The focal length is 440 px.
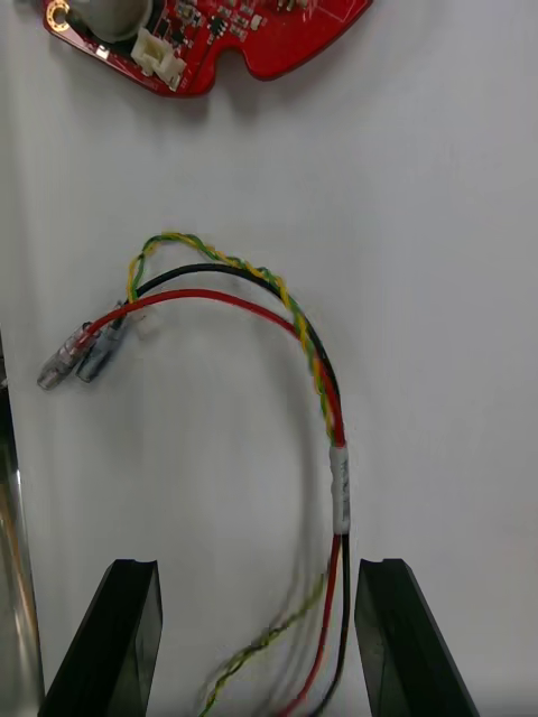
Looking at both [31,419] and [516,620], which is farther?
[516,620]

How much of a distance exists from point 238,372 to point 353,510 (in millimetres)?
56

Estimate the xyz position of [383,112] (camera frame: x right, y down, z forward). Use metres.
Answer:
(0.030, -0.060, 0.107)

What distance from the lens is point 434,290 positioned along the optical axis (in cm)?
11.8

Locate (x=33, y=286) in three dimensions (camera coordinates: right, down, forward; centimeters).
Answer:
(-5.9, -1.9, 11.4)

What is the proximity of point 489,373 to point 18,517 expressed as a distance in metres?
0.143

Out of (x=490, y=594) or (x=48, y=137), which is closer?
(x=48, y=137)

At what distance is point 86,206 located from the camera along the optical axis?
0.361 feet

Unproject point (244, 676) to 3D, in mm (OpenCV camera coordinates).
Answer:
(-5, 108, 148)

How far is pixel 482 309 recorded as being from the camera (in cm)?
12.0

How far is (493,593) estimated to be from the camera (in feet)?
0.471

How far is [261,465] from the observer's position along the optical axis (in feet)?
0.422

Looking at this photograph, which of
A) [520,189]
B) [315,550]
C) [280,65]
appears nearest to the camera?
[280,65]

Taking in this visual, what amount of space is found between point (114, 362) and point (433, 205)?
3.66 inches

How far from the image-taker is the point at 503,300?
0.391ft

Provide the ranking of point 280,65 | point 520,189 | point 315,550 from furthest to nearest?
1. point 315,550
2. point 520,189
3. point 280,65

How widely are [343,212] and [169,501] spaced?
0.095m

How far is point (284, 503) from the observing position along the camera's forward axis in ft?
0.433

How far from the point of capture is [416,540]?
13.7cm

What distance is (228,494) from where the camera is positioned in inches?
5.15

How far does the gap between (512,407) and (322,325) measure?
62 mm
